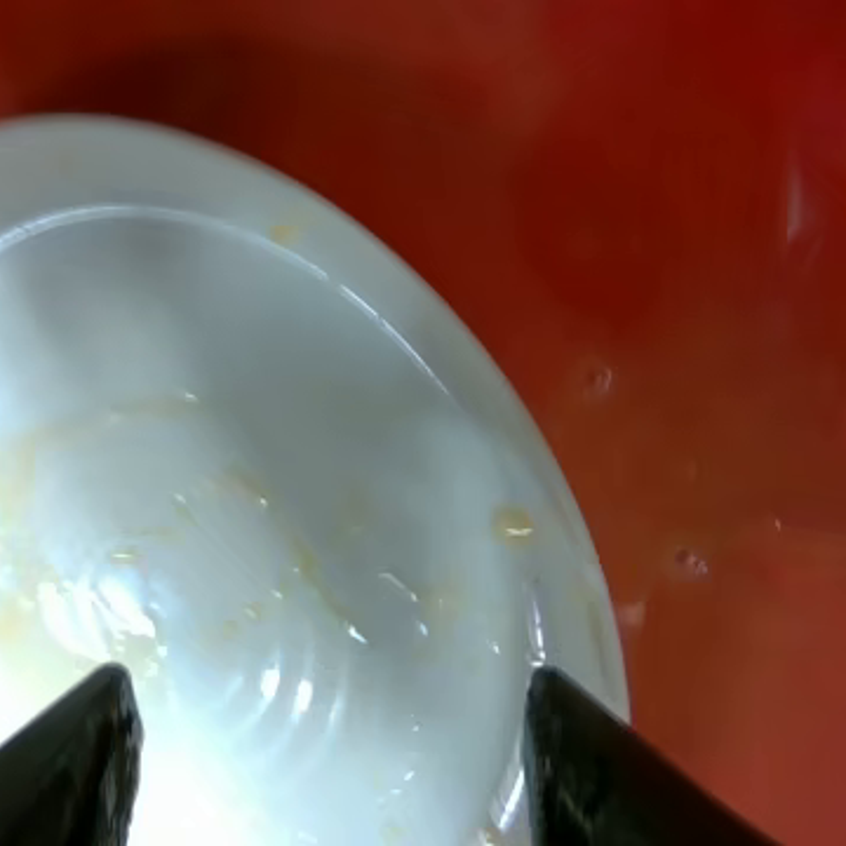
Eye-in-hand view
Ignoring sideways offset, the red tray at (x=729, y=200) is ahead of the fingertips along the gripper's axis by 3.5cm.
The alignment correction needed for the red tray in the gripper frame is 5.4cm right and 5.5cm up.
